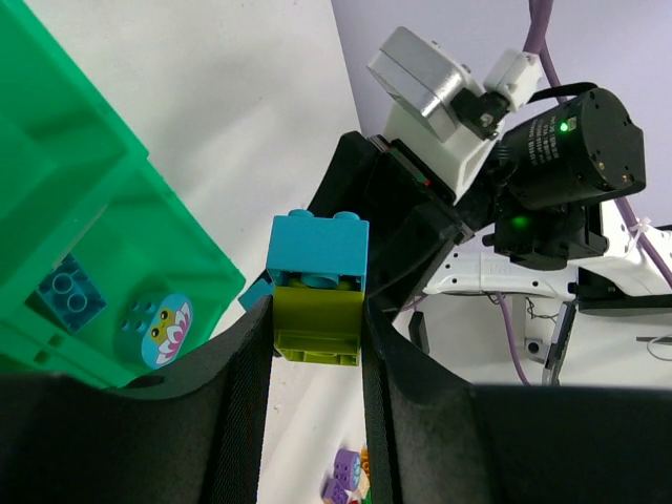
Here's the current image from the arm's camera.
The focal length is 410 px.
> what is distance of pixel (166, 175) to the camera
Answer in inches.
14.4 in
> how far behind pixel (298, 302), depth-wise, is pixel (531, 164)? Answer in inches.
3.9 in
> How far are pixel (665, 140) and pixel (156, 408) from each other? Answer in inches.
32.9 in
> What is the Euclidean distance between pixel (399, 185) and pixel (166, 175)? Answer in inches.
9.4 in
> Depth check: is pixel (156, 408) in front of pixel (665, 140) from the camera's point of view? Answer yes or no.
yes
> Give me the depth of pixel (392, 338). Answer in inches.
4.1 in
